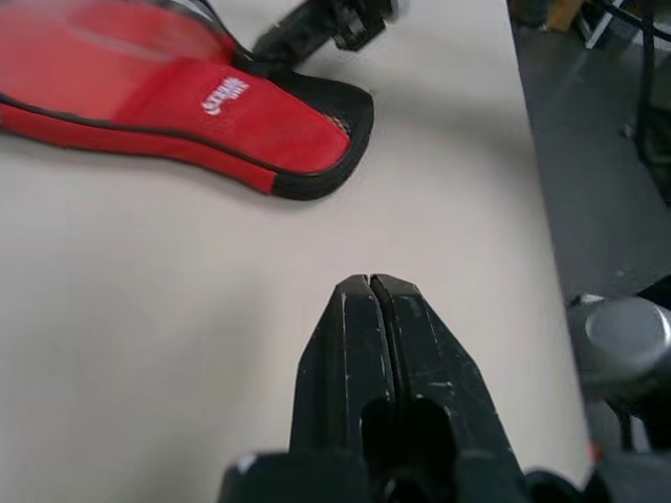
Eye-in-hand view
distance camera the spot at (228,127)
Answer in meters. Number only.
0.223
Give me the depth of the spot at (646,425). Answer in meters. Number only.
0.333
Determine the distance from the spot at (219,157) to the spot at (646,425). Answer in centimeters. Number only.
38.7
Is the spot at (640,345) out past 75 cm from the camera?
no
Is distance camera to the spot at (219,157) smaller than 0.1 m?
no
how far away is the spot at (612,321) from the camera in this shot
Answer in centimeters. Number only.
36.1
